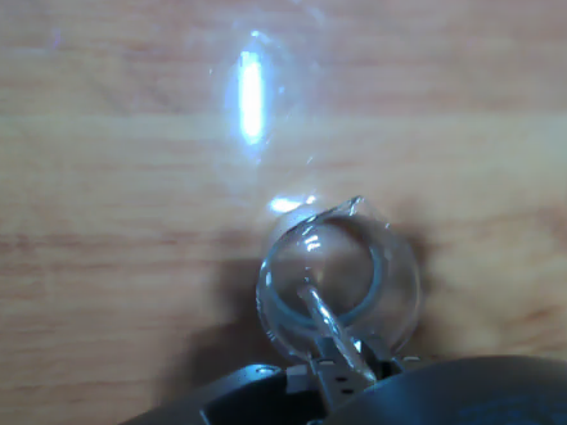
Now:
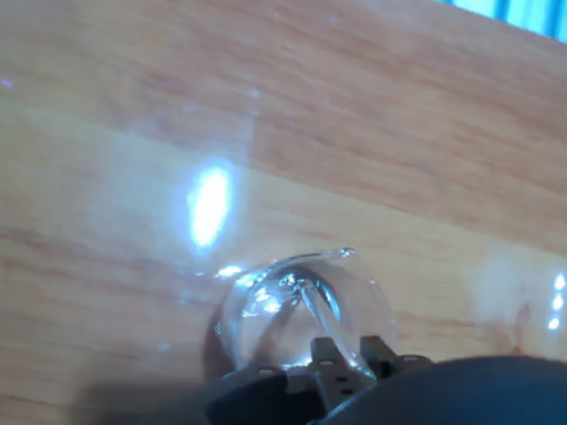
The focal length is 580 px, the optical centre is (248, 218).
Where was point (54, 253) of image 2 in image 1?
[93, 247]
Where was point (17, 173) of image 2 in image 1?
[37, 183]
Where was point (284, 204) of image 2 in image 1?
[300, 142]
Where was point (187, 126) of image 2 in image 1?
[181, 91]
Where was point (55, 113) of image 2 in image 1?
[54, 116]
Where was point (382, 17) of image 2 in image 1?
out of view
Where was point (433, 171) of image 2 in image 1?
[452, 63]
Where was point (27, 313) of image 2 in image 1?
[86, 308]
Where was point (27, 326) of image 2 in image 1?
[89, 319]
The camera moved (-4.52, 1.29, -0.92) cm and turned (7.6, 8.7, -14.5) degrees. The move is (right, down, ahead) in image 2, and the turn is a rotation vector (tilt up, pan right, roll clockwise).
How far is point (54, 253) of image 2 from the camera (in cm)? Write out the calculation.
Same point in image 1: (93, 247)
Lens distortion: small
Without the rotation = (93, 247) rotated by (-7.6, -8.7, 14.5) degrees = (-20, 274)
Parallax in x = -20 - 54 = -74 px
Pixels from centre = -20 - 248 = -268 px
Depth = (focal length · move right - pixels from centre · move ahead) / parallax = (580 · (-4.52) - (-268) · (-0.92)) / (-74) = (-2621.6 - 246.56) / (-74) = -2868.16 / (-74) = 38.8 cm
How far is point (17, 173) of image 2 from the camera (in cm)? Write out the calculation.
Same point in image 1: (37, 183)
Lens distortion: small
Without the rotation = (37, 183) rotated by (-7.6, -8.7, 14.5) degrees = (-60, 193)
Parallax in x = -60 - 17 = -77 px
Pixels from centre = -60 - 248 = -308 px
Depth = (focal length · move right - pixels from centre · move ahead) / parallax = (580 · (-4.52) - (-308) · (-0.92)) / (-77) = (-2621.6 - 283.36) / (-77) = -2904.96 / (-77) = 37.7 cm
